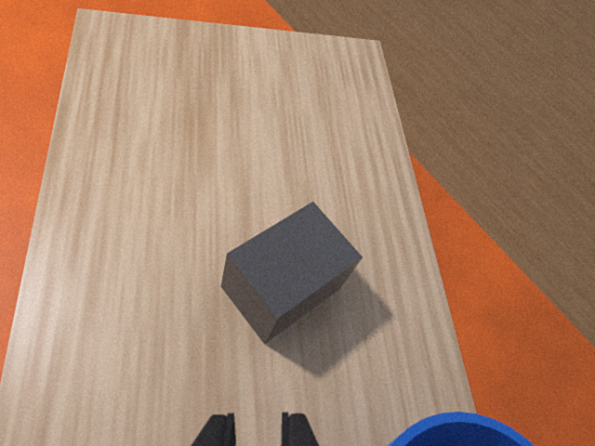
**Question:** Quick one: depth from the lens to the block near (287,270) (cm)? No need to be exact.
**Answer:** 22

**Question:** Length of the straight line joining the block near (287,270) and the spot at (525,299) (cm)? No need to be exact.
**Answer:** 15

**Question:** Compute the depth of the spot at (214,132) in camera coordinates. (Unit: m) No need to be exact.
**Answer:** 0.30

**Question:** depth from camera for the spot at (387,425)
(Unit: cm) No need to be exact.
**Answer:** 23

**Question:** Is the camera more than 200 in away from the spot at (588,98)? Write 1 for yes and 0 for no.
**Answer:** 0

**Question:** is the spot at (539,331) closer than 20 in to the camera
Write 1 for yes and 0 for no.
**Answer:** 1

